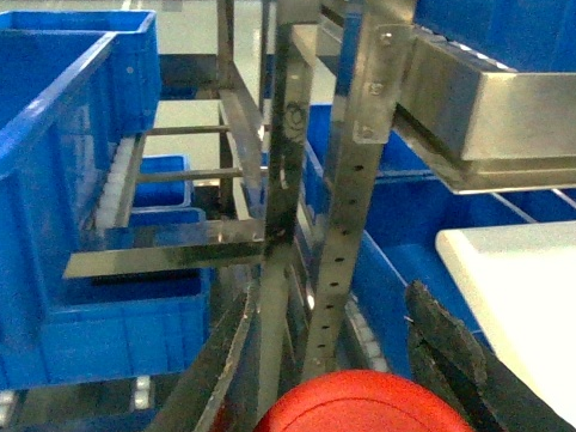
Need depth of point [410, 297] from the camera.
About 9.7 centimeters
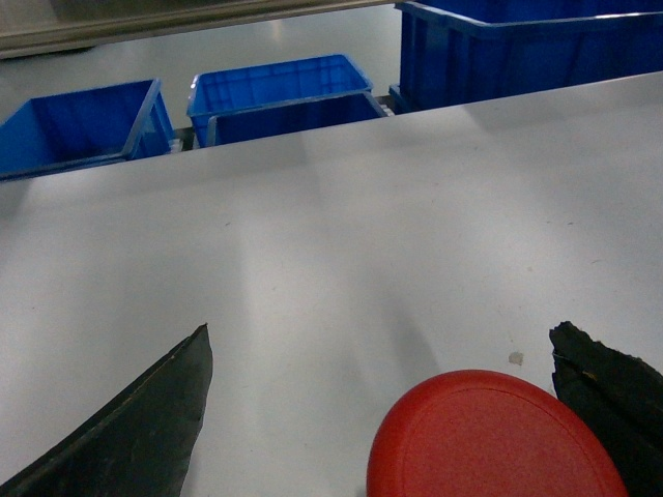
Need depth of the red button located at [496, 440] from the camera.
About 6.6 centimeters
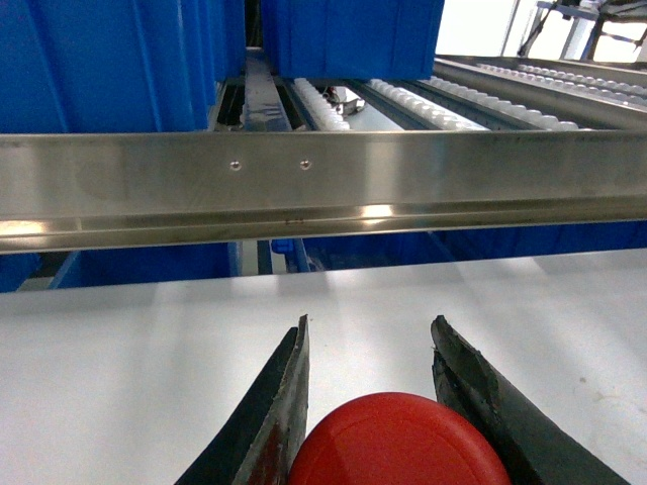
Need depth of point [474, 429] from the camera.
About 7.2 centimeters
